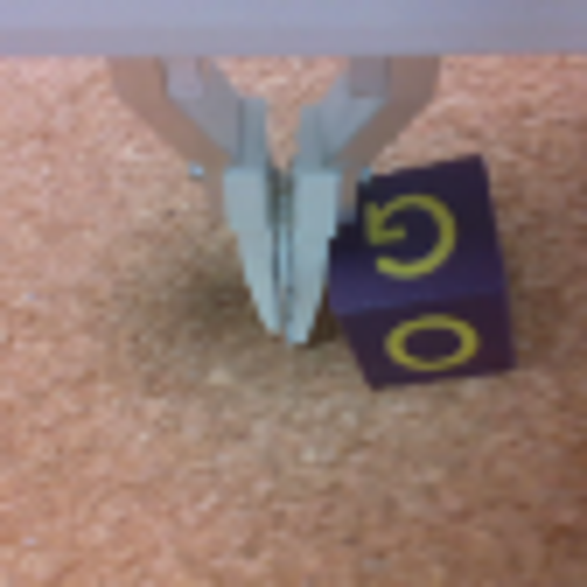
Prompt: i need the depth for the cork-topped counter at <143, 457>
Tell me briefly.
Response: Maybe 181 mm.

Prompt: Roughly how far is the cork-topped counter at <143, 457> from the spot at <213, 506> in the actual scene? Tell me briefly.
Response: About 23 mm.

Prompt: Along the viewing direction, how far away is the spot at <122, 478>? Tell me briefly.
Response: Somewhere near 180 mm.

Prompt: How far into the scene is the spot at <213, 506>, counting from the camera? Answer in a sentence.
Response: Its depth is about 170 mm.

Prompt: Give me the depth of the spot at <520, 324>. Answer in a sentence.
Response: It's about 174 mm away.

